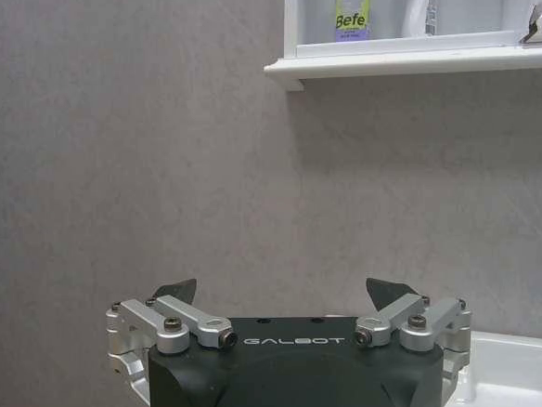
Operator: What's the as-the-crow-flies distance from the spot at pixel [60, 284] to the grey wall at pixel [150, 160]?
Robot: 13.5 in
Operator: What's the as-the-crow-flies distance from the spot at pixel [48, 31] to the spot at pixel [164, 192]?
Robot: 15.5 in
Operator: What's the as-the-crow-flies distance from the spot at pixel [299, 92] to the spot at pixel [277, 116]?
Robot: 2.0 in
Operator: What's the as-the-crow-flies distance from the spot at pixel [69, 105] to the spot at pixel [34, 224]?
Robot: 10.3 in
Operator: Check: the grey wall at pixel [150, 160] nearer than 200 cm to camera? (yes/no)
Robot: yes
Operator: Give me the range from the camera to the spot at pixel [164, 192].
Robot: 26.2 in
